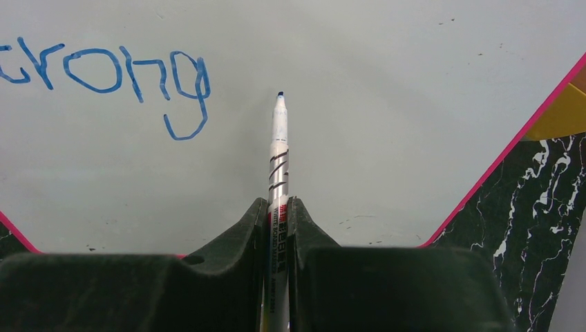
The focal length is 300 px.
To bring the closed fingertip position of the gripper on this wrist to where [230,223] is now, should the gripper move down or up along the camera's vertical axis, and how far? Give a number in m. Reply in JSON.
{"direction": "down", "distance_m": 0.034}

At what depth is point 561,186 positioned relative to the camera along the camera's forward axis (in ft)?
1.493

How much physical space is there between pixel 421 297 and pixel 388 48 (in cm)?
17.9

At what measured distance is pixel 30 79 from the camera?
17.1 cm

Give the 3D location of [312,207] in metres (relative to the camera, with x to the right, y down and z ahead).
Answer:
(0.018, 0.036, 0.283)

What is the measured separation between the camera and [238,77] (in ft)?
0.603

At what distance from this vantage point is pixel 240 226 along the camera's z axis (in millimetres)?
104

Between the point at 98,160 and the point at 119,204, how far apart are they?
0.051 metres

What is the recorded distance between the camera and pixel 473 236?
41.5cm

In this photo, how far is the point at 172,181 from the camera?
24.1cm

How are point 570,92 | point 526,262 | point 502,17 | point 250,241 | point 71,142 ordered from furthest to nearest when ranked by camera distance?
point 526,262, point 570,92, point 71,142, point 502,17, point 250,241

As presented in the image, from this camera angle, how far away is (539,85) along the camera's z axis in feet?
0.702

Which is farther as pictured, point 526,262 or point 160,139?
point 526,262

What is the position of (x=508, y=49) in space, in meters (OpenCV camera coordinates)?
(0.139, -0.077, 0.191)

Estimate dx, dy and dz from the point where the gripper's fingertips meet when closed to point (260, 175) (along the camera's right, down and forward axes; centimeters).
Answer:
(-1.9, -1.3, 9.6)

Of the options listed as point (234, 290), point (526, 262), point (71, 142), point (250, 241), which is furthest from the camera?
point (526, 262)

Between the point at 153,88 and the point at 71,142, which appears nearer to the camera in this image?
the point at 153,88

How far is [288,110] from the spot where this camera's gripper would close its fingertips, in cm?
8.0

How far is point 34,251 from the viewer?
11.08 inches

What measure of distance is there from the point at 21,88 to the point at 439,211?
14.00 inches

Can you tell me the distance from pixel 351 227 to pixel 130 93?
0.234 metres

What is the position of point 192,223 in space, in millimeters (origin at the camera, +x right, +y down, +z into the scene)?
(-95, 51, 281)

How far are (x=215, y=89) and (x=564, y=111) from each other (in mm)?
319

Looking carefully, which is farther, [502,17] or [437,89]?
[437,89]

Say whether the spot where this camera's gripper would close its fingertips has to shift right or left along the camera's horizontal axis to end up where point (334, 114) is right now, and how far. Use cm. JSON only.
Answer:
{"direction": "right", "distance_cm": 3.6}

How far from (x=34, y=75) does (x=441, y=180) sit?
313mm

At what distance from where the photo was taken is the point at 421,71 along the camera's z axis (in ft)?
0.641
